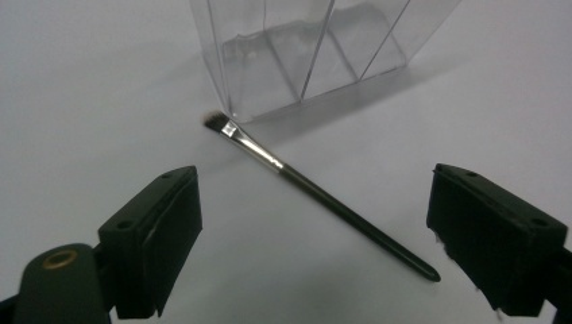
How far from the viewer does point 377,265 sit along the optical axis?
0.522 ft

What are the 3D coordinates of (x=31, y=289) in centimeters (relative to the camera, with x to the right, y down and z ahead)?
(-4.6, 2.3, 5.3)

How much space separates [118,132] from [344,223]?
0.451ft

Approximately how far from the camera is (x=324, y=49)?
0.135 m

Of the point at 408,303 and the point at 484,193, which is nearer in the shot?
the point at 484,193

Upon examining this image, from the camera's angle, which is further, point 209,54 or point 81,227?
point 209,54

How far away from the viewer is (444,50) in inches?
8.15

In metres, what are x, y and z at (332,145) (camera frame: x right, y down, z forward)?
(0.028, -0.010, 0.177)

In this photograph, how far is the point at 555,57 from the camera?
21.6 centimetres

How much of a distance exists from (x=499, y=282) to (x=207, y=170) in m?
0.136

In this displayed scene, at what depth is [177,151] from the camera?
16.5 centimetres

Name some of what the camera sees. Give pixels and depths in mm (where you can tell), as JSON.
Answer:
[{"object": "slim dark make-up brush", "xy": [317, 193], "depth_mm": 165}, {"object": "clear divided organiser box", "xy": [304, 46]}]

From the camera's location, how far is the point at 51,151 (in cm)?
15.8

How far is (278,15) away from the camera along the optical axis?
105 mm

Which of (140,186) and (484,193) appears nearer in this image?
(484,193)

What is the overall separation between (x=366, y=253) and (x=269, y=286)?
0.182 ft

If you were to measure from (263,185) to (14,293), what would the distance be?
12.9 cm

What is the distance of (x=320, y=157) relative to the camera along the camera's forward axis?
17.3cm
